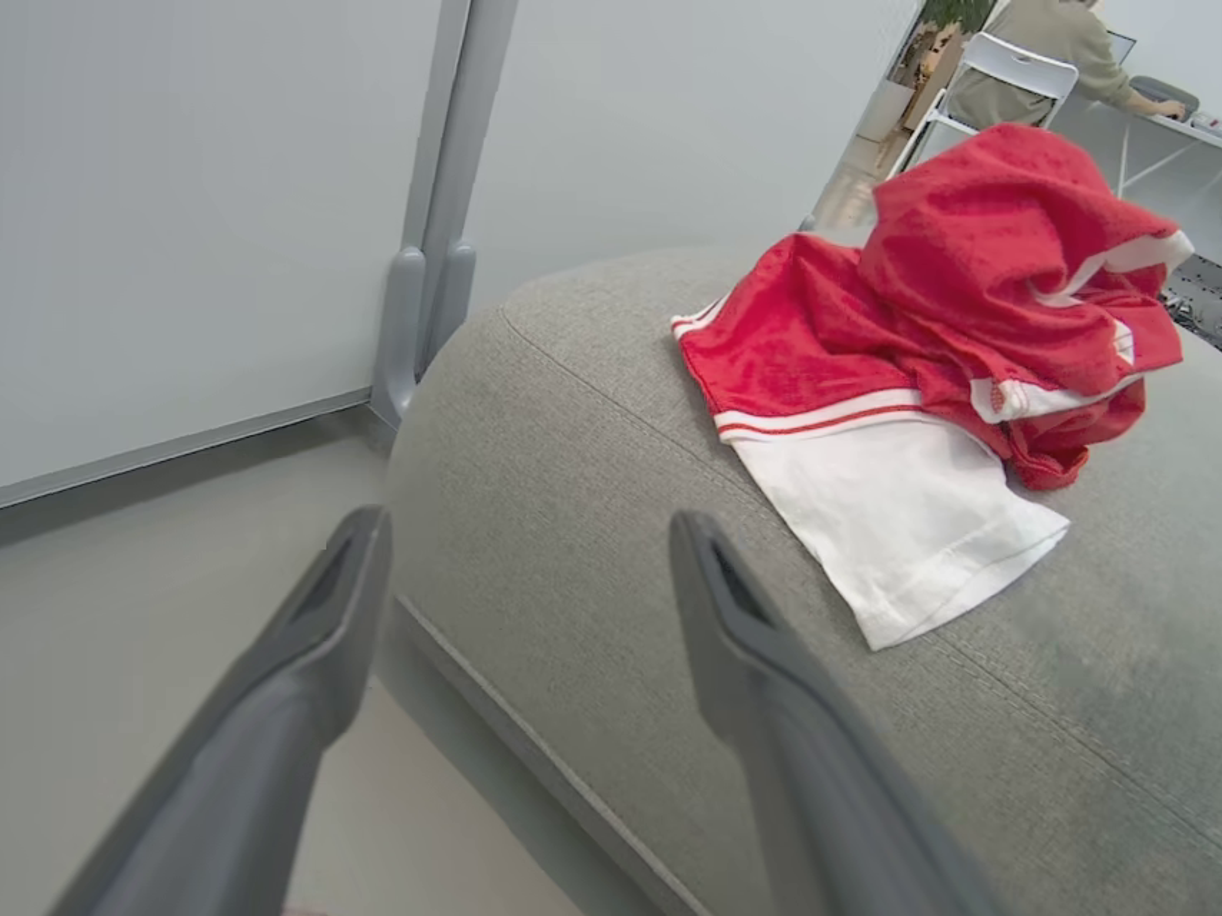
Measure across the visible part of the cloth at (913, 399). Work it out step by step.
Actual span: about 22.4 cm
Opposite edges: (772, 501), (1163, 219)
Span in the image = sqrt((1163 - 772)^2 + (501 - 219)^2) = 482 px
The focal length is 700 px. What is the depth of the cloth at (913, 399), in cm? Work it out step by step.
Distance = focal length * actual span / span in the image = 700 * 22.4 / 482 = 32.5 cm
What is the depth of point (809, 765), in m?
0.067
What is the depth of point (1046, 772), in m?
0.273
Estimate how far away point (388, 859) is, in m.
0.476
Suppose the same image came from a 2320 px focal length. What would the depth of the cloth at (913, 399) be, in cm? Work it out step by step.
Distance = focal length * actual span / span in the image = 2320 * 22.4 / 482 = 107.8 cm
